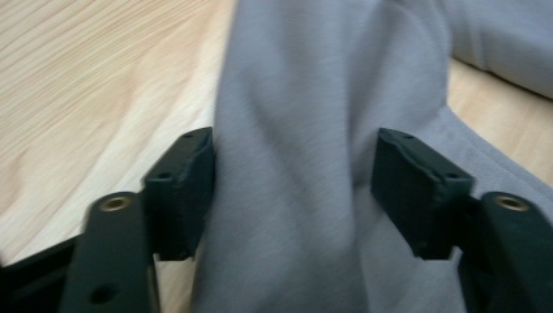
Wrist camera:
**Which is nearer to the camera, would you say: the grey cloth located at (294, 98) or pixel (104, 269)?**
pixel (104, 269)

